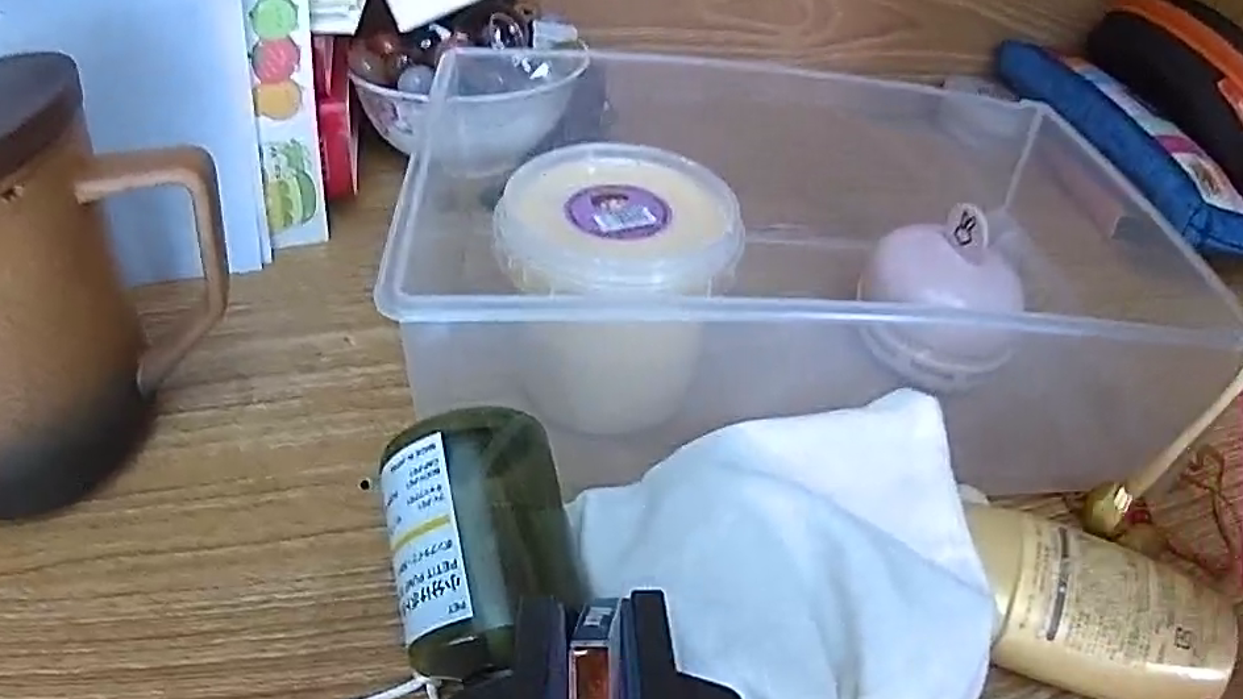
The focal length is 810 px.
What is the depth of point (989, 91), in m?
0.44
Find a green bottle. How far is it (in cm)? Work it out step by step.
Pixel: (474, 539)
Endpoints: (390, 559), (568, 527)
Span in pixels = sqrt((568 - 390)^2 + (559 - 527)^2) = 181 px
Actual span ≈ 3.8 cm
Distance from the camera = focal length * actual span / span in pixels = 810 * 3.8 / 181 = 17.0 cm
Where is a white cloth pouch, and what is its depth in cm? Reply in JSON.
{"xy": [810, 578], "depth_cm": 15.6}
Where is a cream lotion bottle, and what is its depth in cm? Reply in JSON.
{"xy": [1113, 611], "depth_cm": 17.9}
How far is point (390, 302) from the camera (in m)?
0.17
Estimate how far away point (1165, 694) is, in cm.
17.1
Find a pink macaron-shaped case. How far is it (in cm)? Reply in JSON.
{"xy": [948, 282], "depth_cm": 25.1}
